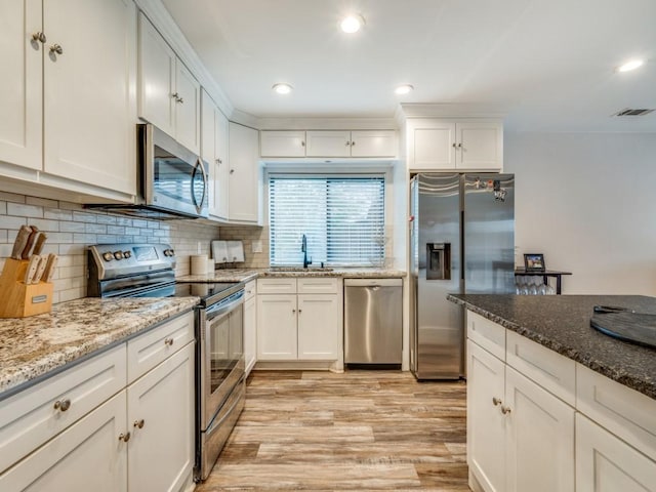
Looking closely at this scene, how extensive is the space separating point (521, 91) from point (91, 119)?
2987mm

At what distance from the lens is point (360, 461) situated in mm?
1732

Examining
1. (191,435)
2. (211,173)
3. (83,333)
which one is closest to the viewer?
(83,333)

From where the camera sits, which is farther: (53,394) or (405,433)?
(405,433)

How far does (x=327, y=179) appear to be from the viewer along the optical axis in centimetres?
365

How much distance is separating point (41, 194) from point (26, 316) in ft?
1.78

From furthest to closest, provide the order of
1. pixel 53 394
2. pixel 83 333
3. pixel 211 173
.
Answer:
1. pixel 211 173
2. pixel 83 333
3. pixel 53 394

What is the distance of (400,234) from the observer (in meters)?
3.19

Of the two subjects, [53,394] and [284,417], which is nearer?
[53,394]

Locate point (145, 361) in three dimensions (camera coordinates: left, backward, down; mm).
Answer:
(667, -1140, 420)

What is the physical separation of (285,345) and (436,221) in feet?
5.90

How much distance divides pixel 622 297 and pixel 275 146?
290 centimetres

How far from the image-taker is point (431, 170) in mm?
2963

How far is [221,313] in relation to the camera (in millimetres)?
1799

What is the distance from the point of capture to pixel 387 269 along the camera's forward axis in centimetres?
347

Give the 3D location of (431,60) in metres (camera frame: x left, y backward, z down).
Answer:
(-0.72, -2.19, -1.29)

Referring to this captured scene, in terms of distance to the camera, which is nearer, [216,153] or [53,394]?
[53,394]

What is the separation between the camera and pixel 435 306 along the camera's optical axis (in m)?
2.77

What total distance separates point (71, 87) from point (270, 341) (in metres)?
2.39

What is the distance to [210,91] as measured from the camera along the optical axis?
96.6 inches

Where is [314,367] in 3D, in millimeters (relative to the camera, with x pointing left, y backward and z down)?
(135, -3043, 1182)

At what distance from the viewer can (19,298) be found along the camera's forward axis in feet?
3.56

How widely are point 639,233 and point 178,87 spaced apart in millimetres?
4762
